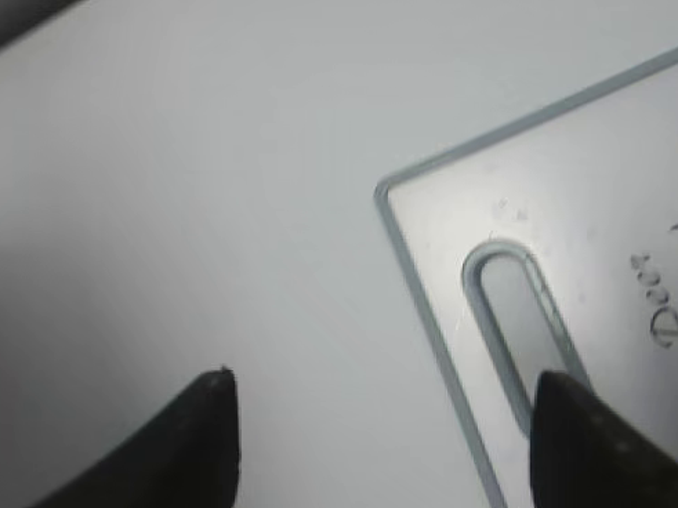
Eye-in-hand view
Identify the one closer to the camera: pixel (221, 381) or the white tabletop located at (200, 209). Return JSON. -> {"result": "pixel (221, 381)"}
Let me know how far beyond pixel (334, 467) pixel (217, 49) sits along the viewing direction. Use centimeters. Return JSON. -> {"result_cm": 6.2}
From where this photo was taken, how far away is pixel (640, 356)? Use centimeters. Return JSON. -> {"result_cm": 31.7}
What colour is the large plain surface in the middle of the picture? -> pale grey-white
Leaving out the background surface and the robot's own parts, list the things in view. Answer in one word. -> panel
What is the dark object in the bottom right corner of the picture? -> a gripper finger
